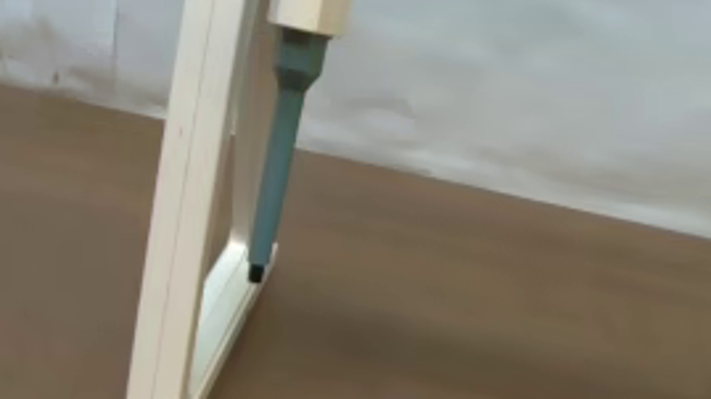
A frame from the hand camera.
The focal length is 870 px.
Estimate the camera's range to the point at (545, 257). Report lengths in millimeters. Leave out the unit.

548

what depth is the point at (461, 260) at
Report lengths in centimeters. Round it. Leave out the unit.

52

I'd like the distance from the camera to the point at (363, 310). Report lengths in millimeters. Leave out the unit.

455

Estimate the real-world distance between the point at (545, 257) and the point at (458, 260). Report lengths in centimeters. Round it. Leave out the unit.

6

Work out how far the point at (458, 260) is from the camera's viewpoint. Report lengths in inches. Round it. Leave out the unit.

21

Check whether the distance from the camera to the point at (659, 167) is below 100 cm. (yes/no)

Yes.

